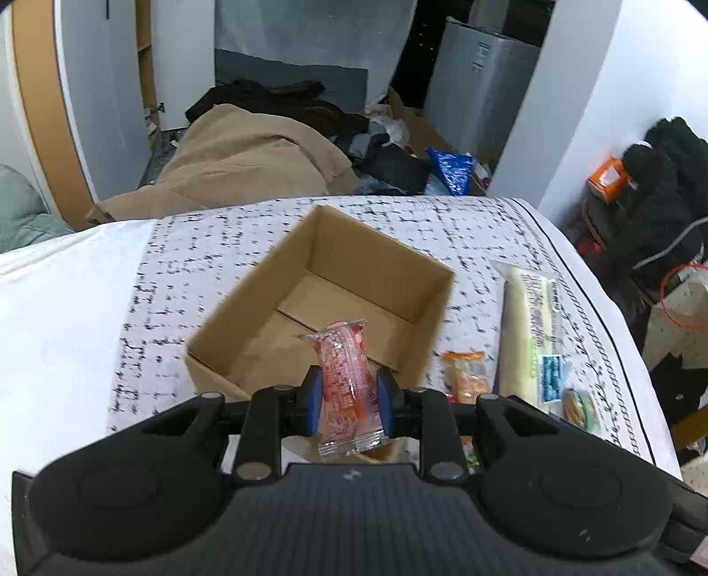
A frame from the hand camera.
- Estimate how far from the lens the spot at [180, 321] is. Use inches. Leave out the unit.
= 12.6
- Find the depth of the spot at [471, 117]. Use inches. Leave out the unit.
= 46.1
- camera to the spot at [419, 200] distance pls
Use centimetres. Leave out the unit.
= 50.8
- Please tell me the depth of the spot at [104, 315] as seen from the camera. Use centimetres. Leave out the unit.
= 30.4
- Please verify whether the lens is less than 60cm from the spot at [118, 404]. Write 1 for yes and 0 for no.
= 1
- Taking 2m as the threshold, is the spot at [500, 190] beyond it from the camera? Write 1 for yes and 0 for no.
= 0
